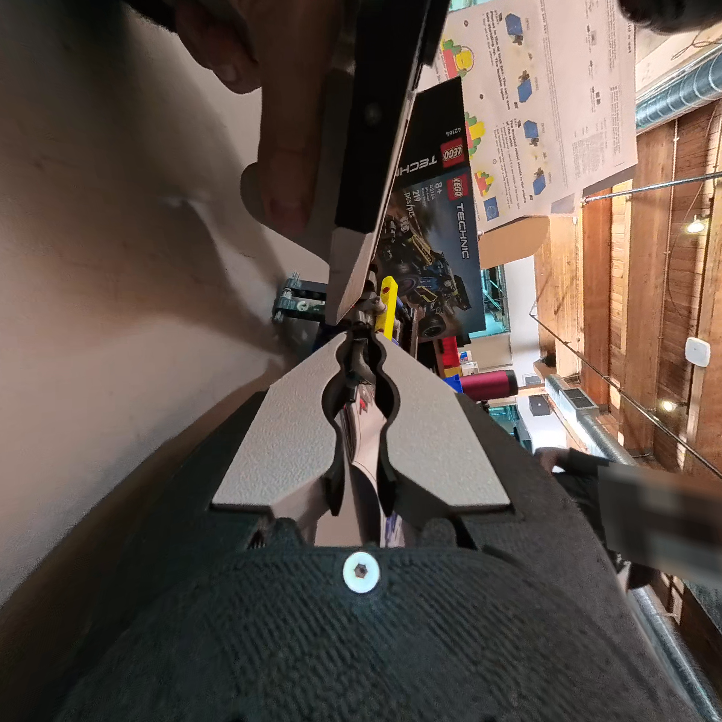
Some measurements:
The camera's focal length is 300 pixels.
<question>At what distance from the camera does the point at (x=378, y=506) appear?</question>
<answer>Roughly 29.1 centimeters from the viewpoint.</answer>
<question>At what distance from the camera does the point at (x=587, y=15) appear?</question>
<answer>Roughly 46.0 centimeters from the viewpoint.</answer>
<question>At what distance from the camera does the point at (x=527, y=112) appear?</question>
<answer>Roughly 46.3 centimeters from the viewpoint.</answer>
